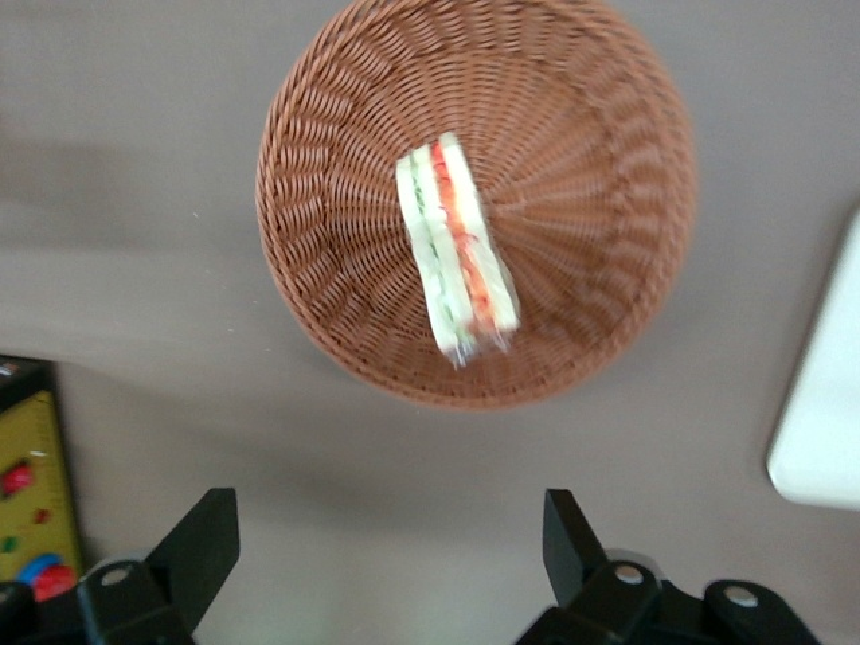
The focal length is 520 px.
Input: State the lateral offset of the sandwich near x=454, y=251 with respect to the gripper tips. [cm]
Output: 2.6 right
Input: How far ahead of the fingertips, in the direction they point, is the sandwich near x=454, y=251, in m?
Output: 0.171
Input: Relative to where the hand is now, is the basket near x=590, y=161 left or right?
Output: right
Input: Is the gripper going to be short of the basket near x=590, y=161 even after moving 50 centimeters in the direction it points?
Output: Nope
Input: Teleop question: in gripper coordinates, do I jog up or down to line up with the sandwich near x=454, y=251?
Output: up
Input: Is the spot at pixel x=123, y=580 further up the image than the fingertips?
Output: Nope
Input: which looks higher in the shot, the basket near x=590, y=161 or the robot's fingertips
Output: The basket near x=590, y=161
